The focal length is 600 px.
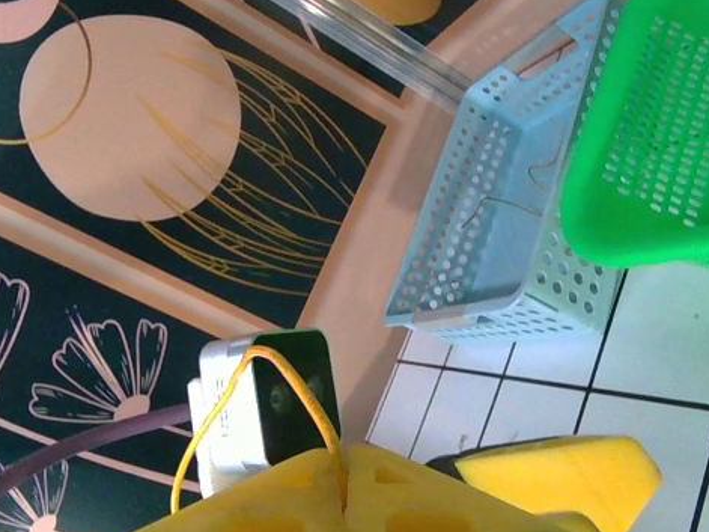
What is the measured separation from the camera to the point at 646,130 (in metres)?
0.387

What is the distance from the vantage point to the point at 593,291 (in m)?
0.429

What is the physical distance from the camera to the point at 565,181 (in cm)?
38.2

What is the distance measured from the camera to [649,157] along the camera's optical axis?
1.264 feet

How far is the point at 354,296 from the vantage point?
30.50 inches

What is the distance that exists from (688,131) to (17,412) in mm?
672

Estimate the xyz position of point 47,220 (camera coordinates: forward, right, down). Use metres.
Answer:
(0.649, -0.344, -0.051)

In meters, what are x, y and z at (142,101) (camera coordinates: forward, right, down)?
(0.698, -0.254, -0.196)

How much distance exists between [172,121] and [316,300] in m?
0.283

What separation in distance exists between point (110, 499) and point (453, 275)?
0.451m

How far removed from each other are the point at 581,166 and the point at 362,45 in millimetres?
493

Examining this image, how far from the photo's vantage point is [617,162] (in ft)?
1.245

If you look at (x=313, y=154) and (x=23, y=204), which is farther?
(x=313, y=154)

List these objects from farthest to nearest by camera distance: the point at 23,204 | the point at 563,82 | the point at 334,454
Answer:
the point at 23,204 → the point at 563,82 → the point at 334,454

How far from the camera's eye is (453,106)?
2.758 ft

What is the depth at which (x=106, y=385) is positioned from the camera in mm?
659

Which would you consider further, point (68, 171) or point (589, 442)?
point (68, 171)
